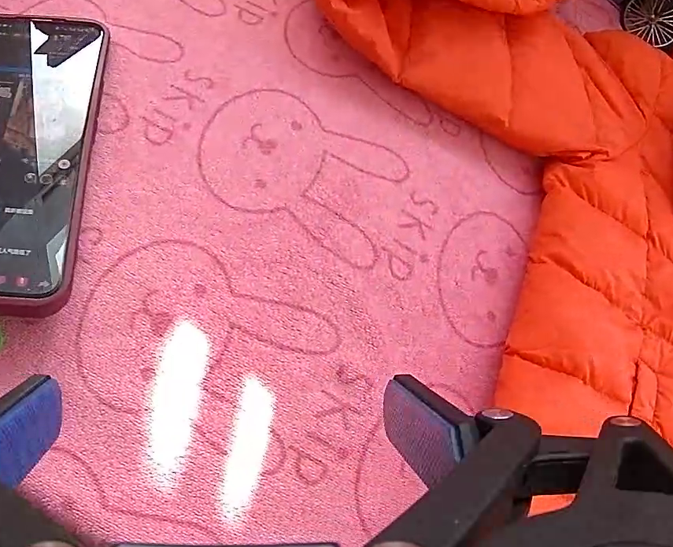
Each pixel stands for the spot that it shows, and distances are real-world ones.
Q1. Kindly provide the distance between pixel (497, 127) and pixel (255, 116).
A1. 0.132m

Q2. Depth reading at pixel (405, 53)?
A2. 0.302m

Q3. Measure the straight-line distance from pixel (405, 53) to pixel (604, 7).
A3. 0.303m

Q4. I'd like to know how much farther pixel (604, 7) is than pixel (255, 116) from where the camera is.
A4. 0.187m

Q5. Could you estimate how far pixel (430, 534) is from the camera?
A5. 0.068m

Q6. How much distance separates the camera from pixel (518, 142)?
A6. 0.314m

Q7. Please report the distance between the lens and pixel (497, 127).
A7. 0.308m

